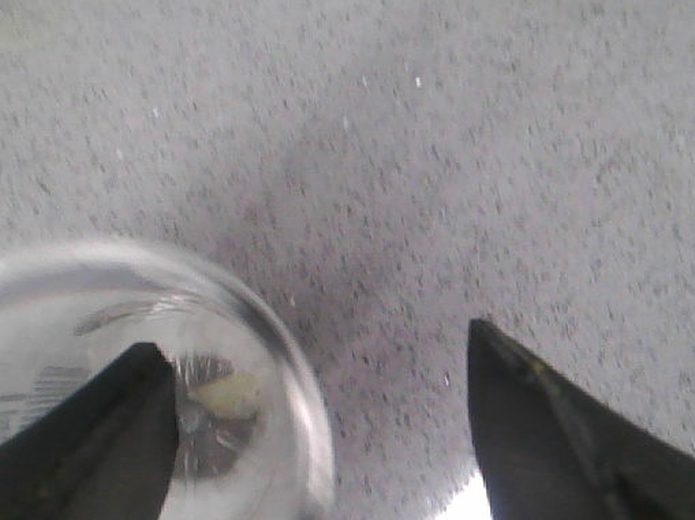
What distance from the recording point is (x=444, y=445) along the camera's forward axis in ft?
0.98

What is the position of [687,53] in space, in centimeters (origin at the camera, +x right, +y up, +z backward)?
(17.0, 10.4, -34.2)

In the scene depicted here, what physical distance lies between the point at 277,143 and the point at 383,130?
0.05 meters

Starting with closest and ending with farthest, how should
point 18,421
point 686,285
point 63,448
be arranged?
point 63,448 → point 18,421 → point 686,285

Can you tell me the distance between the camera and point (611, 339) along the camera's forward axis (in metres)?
0.31

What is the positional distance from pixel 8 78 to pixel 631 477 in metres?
0.36

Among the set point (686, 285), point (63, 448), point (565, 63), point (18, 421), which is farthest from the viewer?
point (565, 63)

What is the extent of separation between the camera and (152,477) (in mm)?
109

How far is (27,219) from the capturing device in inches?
12.74

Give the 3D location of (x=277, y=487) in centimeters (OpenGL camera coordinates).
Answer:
(-3.0, -9.9, -29.6)

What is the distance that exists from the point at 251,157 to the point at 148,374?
23.7 centimetres

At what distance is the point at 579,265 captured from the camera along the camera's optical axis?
31.8 cm

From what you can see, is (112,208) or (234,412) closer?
(234,412)

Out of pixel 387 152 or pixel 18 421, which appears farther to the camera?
pixel 387 152

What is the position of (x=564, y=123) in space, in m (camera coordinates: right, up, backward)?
(0.107, 0.067, -0.334)

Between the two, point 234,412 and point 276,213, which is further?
point 276,213

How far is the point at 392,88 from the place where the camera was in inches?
13.31

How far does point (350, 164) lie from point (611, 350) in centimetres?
14.7

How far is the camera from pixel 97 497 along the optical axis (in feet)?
0.28

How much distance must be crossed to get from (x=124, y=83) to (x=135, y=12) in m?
0.04

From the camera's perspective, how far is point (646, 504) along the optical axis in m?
0.07

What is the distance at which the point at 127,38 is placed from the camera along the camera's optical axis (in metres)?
0.34
